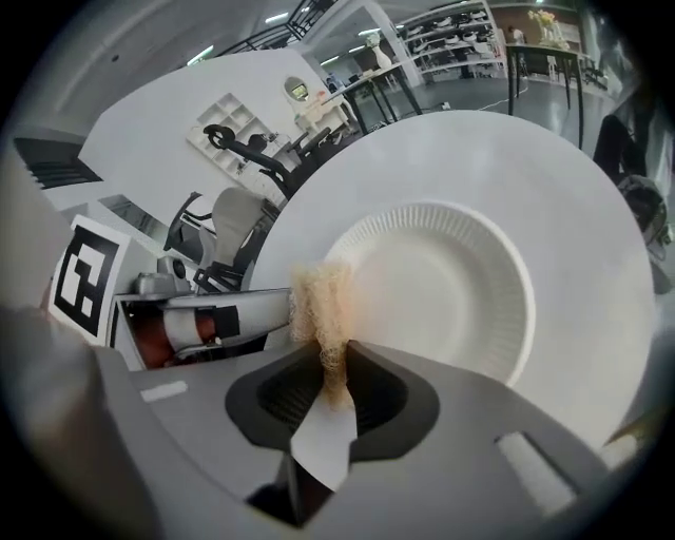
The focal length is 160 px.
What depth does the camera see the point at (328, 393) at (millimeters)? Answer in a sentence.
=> In camera coordinates, the point at (328, 393) has a depth of 102 millimeters.
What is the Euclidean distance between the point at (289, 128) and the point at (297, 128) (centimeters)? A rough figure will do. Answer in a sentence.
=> From the point at (289, 128) to the point at (297, 128) it is 14 centimeters.
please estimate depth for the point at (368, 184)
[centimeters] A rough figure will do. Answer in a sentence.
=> The estimated depth of the point at (368, 184) from the camera is 20 centimeters.
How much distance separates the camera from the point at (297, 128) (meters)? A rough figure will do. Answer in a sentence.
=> From the lens, the point at (297, 128) is about 2.06 meters away.
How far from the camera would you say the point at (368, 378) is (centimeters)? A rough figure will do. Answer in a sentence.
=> The depth of the point at (368, 378) is 8 centimeters.
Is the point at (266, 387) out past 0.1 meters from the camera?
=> no
